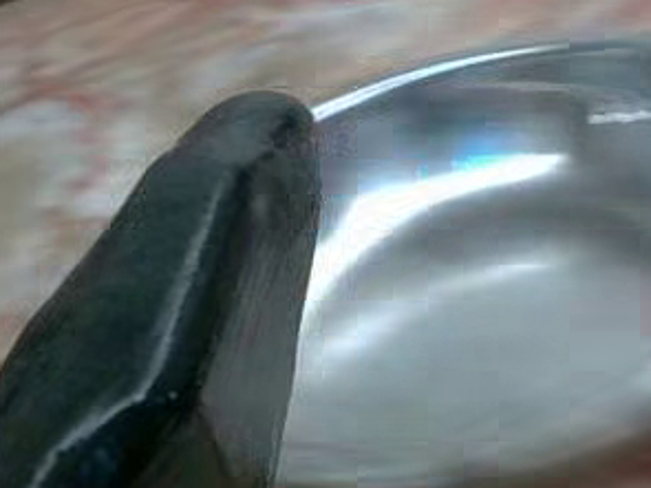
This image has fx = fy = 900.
How far is the spot at [118, 281] from where the picture was taken? Report lengths in cm.
6.4 cm.
What's the camera depth reading for the spot at [199, 294]? Report lengths in cm.
6.2 cm.
Judge whether the spot at [530, 266] lies more than 50 cm away from the camera.
No.
I want to know how far the spot at [528, 177] is from the camera. Report lengths in cm.
25.2 cm.
Tell me the distance from the viewpoint to the spot at [435, 279]. Report lengths in cm.
25.1 cm.
Checking: how far is the spot at [431, 244] from my camera right now? Report lengths in cm.
26.0 cm.
Where along the depth axis is the spot at [592, 246], counting from the camera? Report lengths in cm.
23.3 cm.
